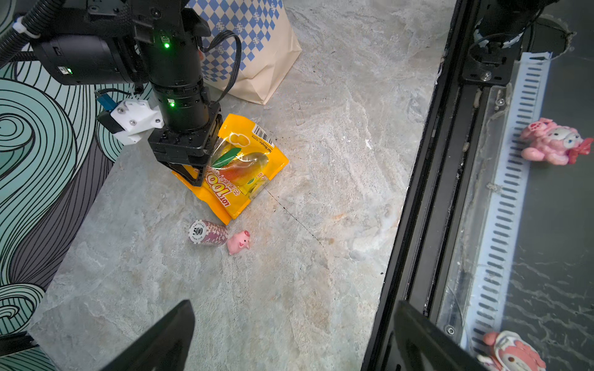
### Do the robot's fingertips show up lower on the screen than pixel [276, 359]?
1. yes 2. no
2

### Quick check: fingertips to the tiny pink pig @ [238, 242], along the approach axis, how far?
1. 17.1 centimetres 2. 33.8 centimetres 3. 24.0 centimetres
3

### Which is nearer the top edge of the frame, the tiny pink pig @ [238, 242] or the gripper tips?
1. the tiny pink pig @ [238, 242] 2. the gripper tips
1

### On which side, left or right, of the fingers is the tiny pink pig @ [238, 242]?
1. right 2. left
2

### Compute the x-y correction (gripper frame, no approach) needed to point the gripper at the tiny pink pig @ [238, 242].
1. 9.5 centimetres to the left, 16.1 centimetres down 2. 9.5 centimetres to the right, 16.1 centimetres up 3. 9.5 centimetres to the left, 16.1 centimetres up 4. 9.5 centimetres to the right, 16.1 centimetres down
1

